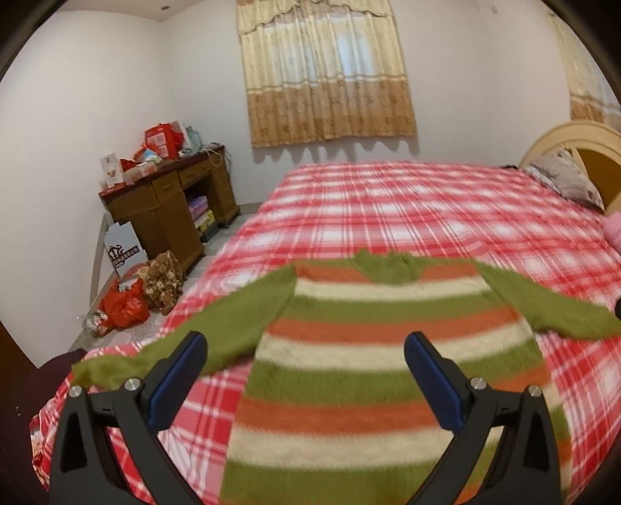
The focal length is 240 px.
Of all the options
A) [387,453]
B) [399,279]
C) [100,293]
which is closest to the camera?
[387,453]

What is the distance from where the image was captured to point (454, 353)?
0.244 metres

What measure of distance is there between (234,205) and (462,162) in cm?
239.1

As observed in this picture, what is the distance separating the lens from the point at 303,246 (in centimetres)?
51.6

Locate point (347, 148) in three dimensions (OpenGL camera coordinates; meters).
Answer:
(0.420, 1.079, -1.989)

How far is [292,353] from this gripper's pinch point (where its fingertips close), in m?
0.172

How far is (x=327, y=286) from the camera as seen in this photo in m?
0.388

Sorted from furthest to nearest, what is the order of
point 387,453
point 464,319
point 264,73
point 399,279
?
point 264,73, point 399,279, point 464,319, point 387,453

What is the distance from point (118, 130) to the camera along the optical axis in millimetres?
1296

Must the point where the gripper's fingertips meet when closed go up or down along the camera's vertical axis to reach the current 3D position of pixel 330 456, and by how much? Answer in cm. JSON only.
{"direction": "down", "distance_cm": 15.3}

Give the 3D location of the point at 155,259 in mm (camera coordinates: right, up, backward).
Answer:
(-984, 35, -1374)

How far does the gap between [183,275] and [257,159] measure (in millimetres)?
1344

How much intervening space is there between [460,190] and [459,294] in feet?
2.138

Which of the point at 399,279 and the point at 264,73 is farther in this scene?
the point at 264,73

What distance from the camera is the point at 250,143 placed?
81.68 inches

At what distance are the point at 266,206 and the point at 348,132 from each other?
1.498 metres

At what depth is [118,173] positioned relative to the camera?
1237 millimetres

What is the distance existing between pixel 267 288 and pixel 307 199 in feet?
1.603

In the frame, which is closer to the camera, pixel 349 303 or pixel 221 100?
pixel 349 303

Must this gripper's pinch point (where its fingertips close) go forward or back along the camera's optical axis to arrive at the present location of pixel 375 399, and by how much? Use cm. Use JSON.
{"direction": "forward", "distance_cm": 8.9}

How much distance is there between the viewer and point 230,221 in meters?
2.261

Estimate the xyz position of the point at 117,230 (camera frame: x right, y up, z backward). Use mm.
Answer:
(-1341, 249, -1321)

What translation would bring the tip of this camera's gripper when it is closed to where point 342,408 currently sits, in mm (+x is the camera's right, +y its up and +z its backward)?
(42, -119, -88)

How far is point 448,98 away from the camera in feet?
4.879

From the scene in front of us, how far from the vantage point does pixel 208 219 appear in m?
2.001

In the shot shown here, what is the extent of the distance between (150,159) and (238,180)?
1026mm
